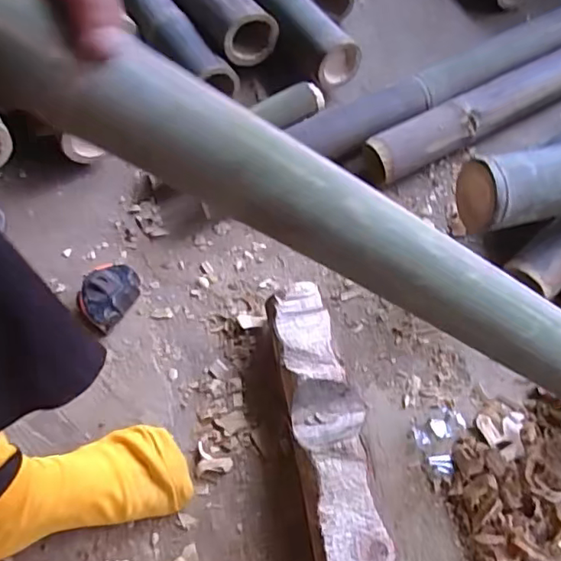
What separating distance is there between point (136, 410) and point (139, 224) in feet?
0.77

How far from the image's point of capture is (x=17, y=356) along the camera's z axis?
0.36 metres

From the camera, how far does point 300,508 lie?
0.54 metres

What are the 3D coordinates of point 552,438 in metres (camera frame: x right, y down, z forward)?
(0.269, 0.155, 0.535)

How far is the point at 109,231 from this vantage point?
719mm

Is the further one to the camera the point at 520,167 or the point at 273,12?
the point at 273,12

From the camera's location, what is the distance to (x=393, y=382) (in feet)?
1.93

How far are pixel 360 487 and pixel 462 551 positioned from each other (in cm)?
12.0

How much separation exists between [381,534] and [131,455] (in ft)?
0.81

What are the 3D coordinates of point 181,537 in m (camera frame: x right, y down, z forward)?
(-0.089, 0.236, 0.542)

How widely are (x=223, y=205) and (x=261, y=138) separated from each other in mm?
47

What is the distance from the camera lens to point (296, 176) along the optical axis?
33.2 centimetres

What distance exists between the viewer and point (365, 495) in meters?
0.49

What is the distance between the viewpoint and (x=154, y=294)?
0.67 m

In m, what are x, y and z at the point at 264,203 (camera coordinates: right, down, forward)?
(-0.008, -0.047, 0.332)

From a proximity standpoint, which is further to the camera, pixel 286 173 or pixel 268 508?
pixel 268 508

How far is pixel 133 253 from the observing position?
69.9cm

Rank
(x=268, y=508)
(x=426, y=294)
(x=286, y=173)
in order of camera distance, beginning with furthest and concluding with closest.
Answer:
(x=268, y=508) → (x=426, y=294) → (x=286, y=173)

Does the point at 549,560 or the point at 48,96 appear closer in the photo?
the point at 48,96

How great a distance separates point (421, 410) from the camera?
57.1cm

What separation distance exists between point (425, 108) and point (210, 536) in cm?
53.7

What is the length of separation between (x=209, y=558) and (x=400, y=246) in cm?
35.2

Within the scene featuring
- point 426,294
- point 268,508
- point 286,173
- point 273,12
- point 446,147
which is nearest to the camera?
point 286,173
